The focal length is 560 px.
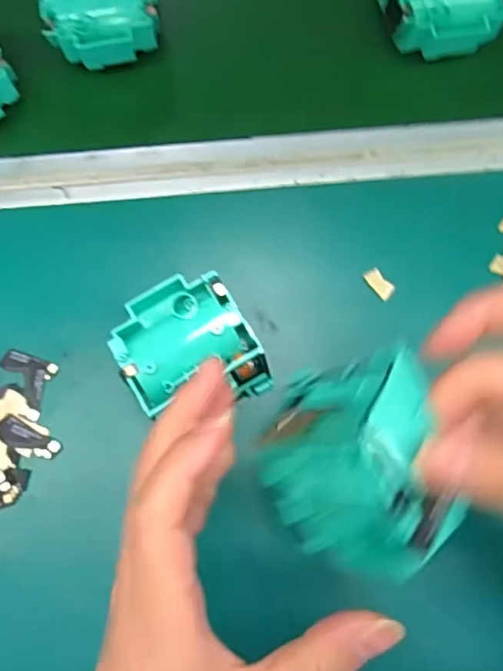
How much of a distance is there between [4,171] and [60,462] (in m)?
0.20

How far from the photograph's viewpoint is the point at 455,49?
0.38 meters

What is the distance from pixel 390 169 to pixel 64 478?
28.7cm

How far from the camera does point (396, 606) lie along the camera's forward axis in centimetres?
39.9

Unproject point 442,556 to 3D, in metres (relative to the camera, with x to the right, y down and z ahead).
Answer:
(0.128, 0.148, 0.386)

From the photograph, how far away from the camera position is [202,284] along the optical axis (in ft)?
1.05

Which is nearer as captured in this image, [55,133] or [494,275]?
[494,275]

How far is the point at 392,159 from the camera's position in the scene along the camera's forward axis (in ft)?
1.24

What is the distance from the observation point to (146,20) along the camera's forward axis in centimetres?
35.9

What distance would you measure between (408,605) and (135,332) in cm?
26.8

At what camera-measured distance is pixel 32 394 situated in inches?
13.48

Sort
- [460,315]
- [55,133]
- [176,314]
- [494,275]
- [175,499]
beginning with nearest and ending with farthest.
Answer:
[175,499] < [460,315] < [176,314] < [494,275] < [55,133]

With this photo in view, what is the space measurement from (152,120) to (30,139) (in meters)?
0.09

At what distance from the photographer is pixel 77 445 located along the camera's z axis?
13.35 inches

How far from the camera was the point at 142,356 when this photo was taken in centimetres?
31.2

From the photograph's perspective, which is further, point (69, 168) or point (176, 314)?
point (69, 168)

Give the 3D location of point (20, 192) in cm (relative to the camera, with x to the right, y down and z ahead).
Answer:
(-15.5, -9.5, 36.7)

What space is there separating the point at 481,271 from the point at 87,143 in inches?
11.67

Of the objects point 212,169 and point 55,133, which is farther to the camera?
point 55,133

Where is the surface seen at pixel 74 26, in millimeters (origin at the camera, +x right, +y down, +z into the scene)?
(-116, -203, 360)

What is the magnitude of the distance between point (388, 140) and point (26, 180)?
0.804 feet

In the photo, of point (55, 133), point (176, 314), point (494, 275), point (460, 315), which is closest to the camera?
point (460, 315)

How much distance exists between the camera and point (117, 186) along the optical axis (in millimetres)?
374
